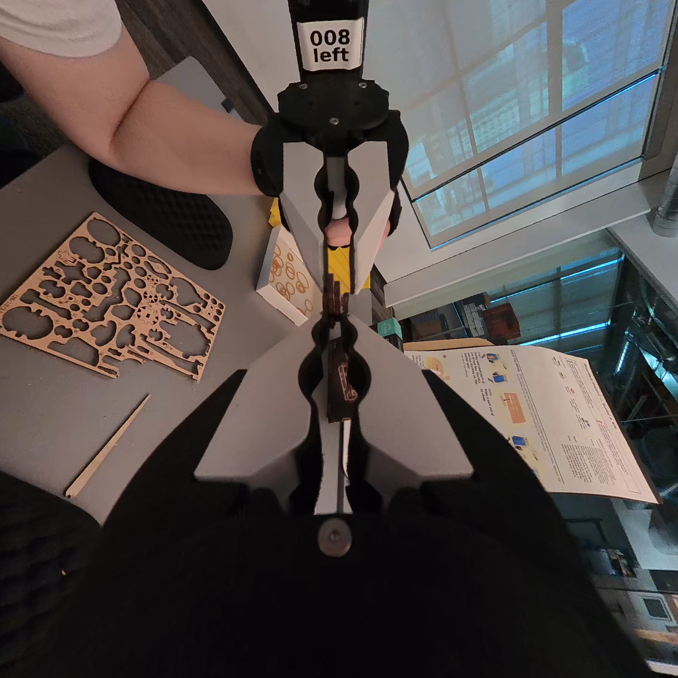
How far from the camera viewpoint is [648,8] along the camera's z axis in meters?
1.97

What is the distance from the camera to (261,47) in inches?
81.87

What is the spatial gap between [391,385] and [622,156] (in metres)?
4.12

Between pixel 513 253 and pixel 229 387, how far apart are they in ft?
12.28

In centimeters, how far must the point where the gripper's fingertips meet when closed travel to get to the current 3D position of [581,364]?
71.6

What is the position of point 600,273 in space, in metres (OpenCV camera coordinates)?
(3.482, -0.873, 3.793)

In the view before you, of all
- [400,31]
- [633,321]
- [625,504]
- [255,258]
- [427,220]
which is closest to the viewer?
[255,258]

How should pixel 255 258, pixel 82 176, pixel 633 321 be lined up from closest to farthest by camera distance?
pixel 82 176, pixel 255 258, pixel 633 321

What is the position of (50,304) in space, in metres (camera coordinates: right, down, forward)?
(-0.267, -0.032, 0.263)

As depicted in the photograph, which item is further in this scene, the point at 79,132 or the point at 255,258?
the point at 255,258

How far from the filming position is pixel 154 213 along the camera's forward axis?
361 mm

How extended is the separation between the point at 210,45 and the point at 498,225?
9.975 ft

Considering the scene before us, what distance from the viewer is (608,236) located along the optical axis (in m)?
2.91

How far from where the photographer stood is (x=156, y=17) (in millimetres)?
1581

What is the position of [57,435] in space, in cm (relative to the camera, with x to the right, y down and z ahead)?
(-23.9, 8.2, 24.2)

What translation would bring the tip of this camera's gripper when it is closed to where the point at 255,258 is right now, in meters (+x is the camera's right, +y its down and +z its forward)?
(-0.156, -0.139, 0.383)

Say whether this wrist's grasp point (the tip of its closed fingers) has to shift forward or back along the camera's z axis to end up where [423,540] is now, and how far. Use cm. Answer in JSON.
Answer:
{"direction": "back", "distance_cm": 10.4}

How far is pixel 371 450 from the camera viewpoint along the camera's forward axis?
0.229 ft

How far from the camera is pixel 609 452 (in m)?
0.50

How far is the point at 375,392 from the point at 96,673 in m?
0.07

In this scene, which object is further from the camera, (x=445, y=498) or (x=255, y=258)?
(x=255, y=258)

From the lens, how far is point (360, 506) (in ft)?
1.82

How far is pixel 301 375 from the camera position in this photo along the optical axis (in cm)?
9.4

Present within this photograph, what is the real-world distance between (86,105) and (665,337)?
4.89m

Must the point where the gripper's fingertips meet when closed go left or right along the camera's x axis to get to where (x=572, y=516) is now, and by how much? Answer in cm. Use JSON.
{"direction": "right", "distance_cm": 386.9}

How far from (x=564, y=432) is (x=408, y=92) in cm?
290.5

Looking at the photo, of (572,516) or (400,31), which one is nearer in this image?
(400,31)
